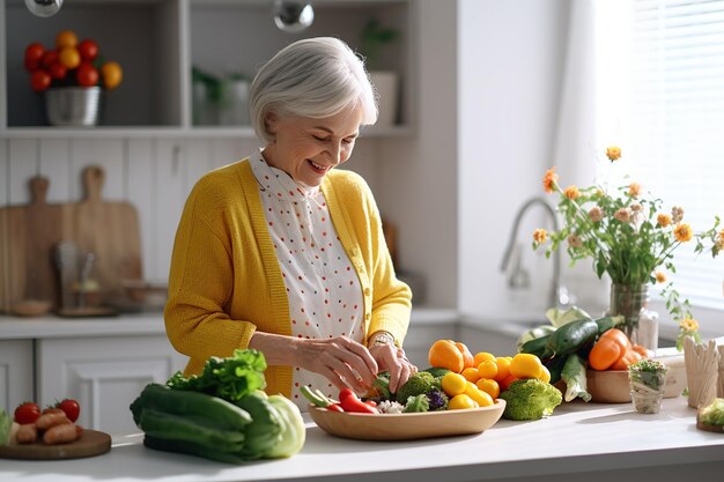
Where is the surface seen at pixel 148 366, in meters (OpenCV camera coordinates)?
(-0.71, 0.42, 3.85)

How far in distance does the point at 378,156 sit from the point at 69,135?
124 centimetres

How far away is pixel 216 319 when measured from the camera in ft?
7.72

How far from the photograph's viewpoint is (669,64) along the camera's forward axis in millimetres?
3662

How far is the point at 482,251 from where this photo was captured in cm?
409

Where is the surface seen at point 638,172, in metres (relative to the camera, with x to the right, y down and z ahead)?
(0.91, -0.22, 3.81)

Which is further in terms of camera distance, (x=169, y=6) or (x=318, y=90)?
(x=169, y=6)

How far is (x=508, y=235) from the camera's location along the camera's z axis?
4125mm

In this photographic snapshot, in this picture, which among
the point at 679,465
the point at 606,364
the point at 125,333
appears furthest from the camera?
the point at 125,333

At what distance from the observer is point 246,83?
14.0 ft

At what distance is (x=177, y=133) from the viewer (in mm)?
4031

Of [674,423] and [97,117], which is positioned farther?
[97,117]

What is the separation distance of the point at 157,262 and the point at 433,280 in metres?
1.05

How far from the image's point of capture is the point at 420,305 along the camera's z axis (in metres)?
4.23

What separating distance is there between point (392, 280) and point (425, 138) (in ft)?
5.28

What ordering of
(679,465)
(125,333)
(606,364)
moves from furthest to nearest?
(125,333) → (606,364) → (679,465)

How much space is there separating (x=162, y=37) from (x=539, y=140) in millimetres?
1428

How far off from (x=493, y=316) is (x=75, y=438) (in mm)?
2254

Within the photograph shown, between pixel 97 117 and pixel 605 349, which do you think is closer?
pixel 605 349

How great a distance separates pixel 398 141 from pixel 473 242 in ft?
1.95

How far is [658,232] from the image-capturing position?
2.69m

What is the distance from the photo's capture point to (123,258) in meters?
4.32

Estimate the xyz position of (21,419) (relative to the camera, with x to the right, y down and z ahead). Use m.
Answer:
(-0.59, 0.31, 2.00)
